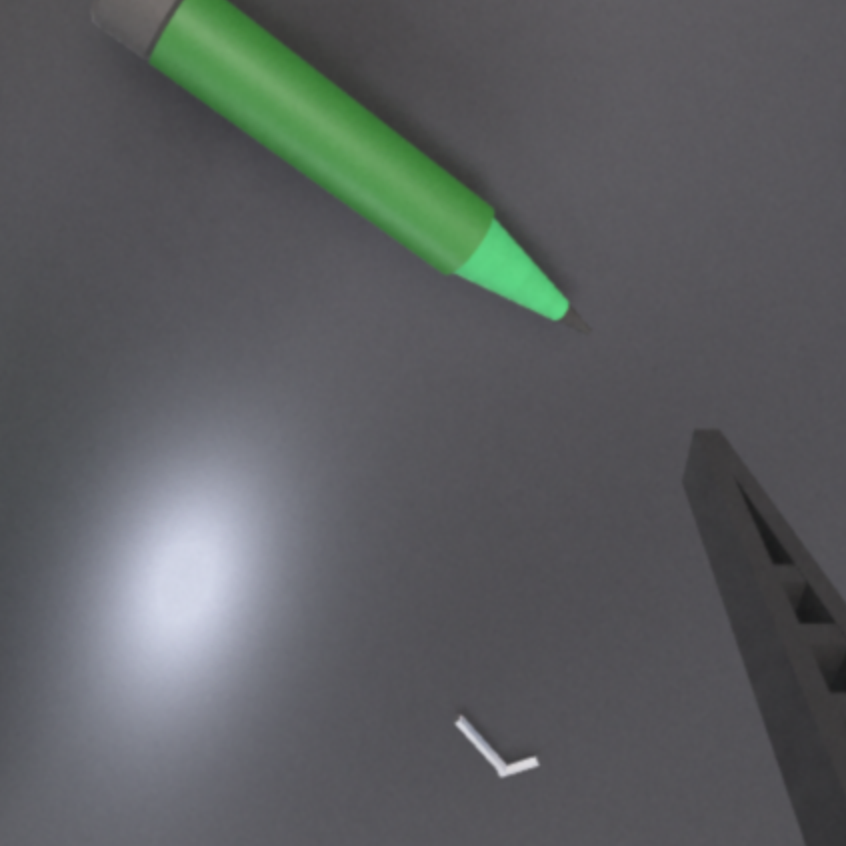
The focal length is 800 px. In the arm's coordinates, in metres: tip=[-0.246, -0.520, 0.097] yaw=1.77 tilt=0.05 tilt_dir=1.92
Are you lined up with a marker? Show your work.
Marker: at (313, 125)
Going straight down, the gripper lands at: (326, 225)
Gap right in the image ≈ 0.001 m
Gap up in the image ≈ 0.024 m
Image right, in the arm's axes = (cos(yaw), sin(yaw)) = (cos(1.77), sin(1.77)) = (-0.198, 0.980)
Image up, in the arm's axes = (-sin(yaw), cos(yaw)) = (-0.980, -0.198)
Move = gap right × image right + gap up × image up = 0.001 × (-0.198, 0.980) + 0.024 × (-0.980, -0.198) = (-0.024, -0.004) m
New position = tip + move = (-0.246, -0.520) + (-0.024, -0.004) = (-0.270, -0.524) m
Distance to move = √((-0.024)² + (-0.004)²) = 0.024 m
Lined up (within 0.02 m)? 0.024 ≥ 0.02, so no
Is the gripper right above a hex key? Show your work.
Hex key: at (491, 753)
Going straight down, the gripper lands at: (326, 225)
Gap right in the image ≈ 0.040 m
Gap up in the image ≈ -0.190 m
Image right, in the arm's axes = (cos(yaw), sin(yaw)) = (cos(1.77), sin(1.77)) = (-0.198, 0.980)
Image up, in the arm's axes = (-sin(yaw), cos(yaw)) = (-0.980, -0.198)
Move = gap right × image right + gap up × image up = 0.040 × (-0.198, 0.980) + (-0.190) × (-0.980, -0.198) = (0.178, 0.077) m
New position = tip + move = (-0.246, -0.520) + (0.178, 0.077) = (-0.068, -0.443) m
Distance to move = √(0.178² + 0.077²) = 0.194 m
Lined up (within 0.02 m)? 0.194 ≥ 0.02, so no
